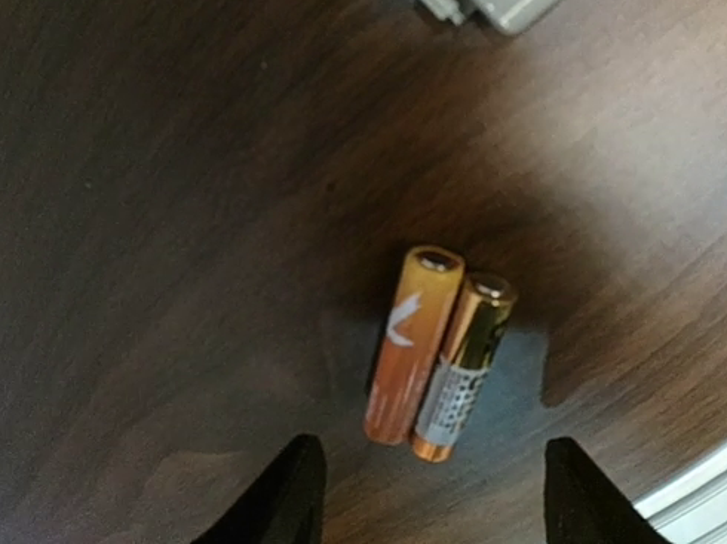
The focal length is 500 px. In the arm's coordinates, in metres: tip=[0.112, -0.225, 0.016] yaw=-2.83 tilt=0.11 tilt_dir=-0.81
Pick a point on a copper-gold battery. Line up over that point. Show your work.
Copper-gold battery: pixel (485, 300)
Spot straight below the gripper: (434, 448)
Offset right in the image ≈ 0.008 m
Offset up in the image ≈ 0.037 m
Image right, in the arm's axes = (cos(yaw), sin(yaw)) = (cos(-2.83), sin(-2.83)) = (-0.952, -0.307)
Image up, in the arm's axes = (-sin(yaw), cos(yaw)) = (0.307, -0.952)
Move = offset right × image right + offset up × image up = 0.008 × (-0.952, -0.307) + 0.037 × (0.307, -0.952) = (0.004, -0.038) m
New position = tip + move = (0.112, -0.225) + (0.004, -0.038) = (0.116, -0.263) m
Distance to move = √(0.004² + (-0.038)²) = 0.038 m
Lined up already (within 0.02 m)? 0.038 ≥ 0.02, so no
